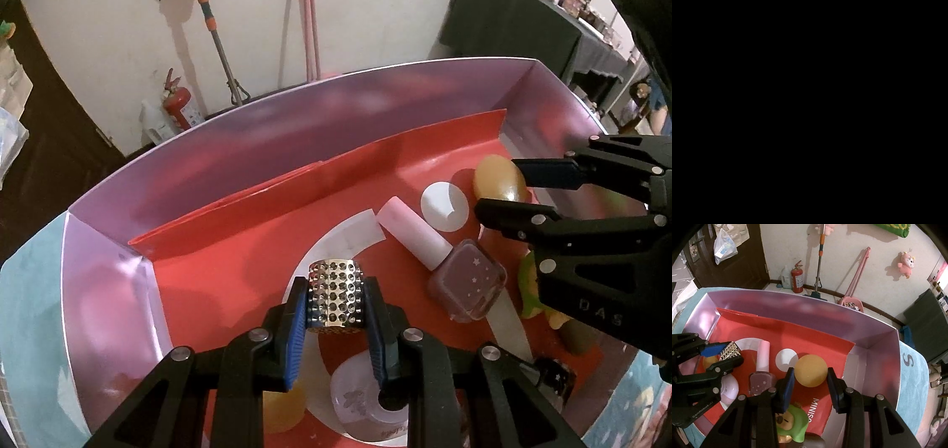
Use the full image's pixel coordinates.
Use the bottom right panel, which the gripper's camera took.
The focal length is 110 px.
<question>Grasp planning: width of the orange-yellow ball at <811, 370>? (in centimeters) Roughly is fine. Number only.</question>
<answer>4</answer>
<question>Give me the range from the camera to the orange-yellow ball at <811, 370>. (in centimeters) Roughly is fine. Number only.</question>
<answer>11</answer>
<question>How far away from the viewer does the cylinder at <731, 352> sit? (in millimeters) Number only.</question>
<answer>117</answer>
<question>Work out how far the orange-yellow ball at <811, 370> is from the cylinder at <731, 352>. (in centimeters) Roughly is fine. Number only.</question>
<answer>11</answer>
